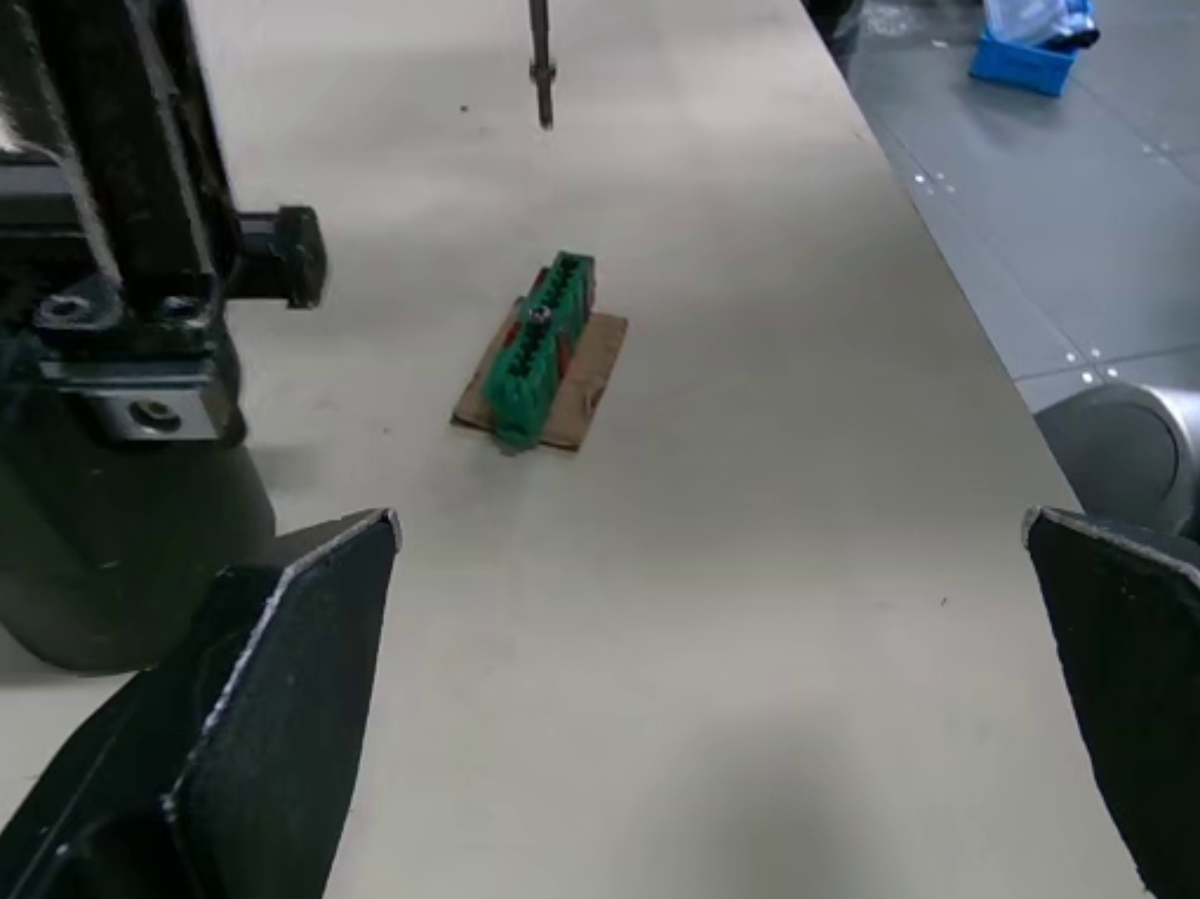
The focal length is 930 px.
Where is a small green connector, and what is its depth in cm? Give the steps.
Position in the image: (535, 354)
Edges: (508, 334), (569, 359)
Size in the image = sqrt((569 - 508)**2 + (359 - 334)**2) = 66 px
True size ~ 1.3 cm
Depth = focal length * true size / size in the image = 930 * 1.3 / 66 = 18.3 cm
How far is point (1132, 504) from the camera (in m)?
0.328
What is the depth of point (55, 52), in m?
0.092
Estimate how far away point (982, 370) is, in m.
0.204
